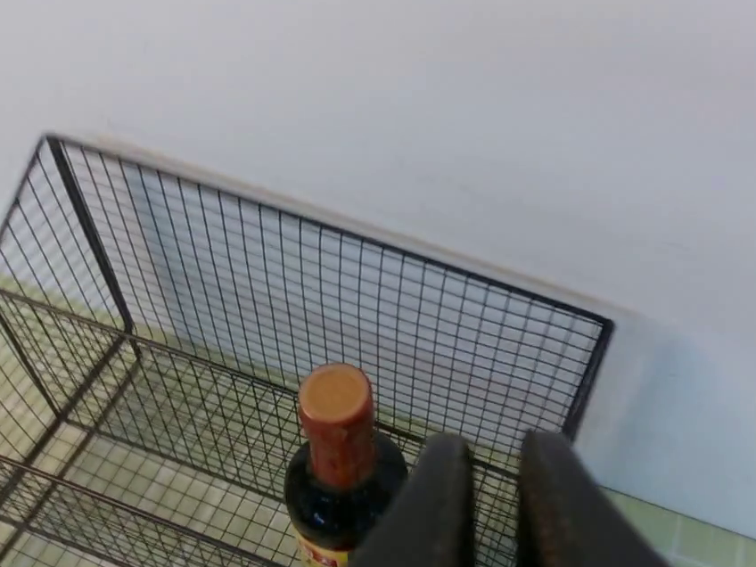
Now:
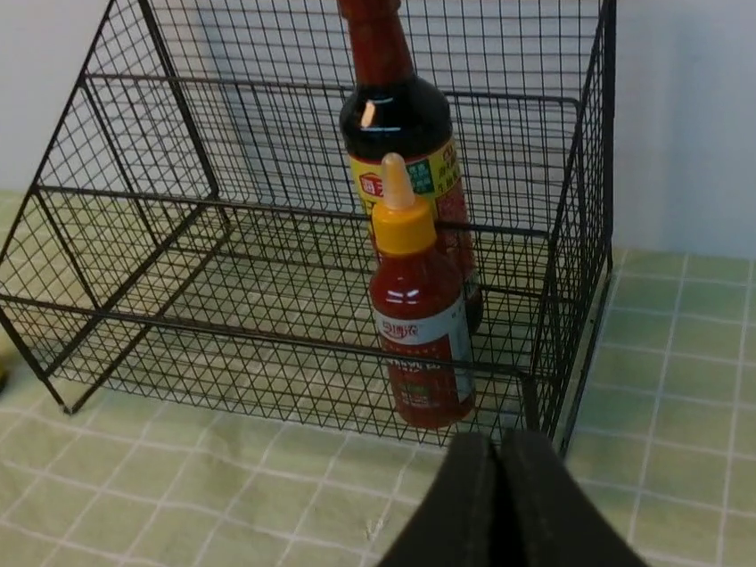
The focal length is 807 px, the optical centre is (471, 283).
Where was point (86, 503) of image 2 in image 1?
out of view
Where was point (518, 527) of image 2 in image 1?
on the gripper
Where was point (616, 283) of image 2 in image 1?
hidden
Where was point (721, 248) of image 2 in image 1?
[658, 494]
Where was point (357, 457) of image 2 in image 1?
out of view
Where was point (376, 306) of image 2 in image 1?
out of view
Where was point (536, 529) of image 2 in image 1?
on the gripper
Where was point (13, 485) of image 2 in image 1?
out of view
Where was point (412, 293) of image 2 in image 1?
out of view
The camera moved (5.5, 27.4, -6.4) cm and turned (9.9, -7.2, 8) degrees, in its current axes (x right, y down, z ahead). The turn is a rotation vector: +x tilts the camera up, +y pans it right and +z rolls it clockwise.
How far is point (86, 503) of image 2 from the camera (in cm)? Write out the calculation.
Same point in image 1: out of view, so can't triangulate
Depth by eye ~ 53.8 cm
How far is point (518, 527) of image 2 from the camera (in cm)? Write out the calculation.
Same point in image 1: it moves with the camera, so can't triangulate
Depth by eye ~ 9.2 cm
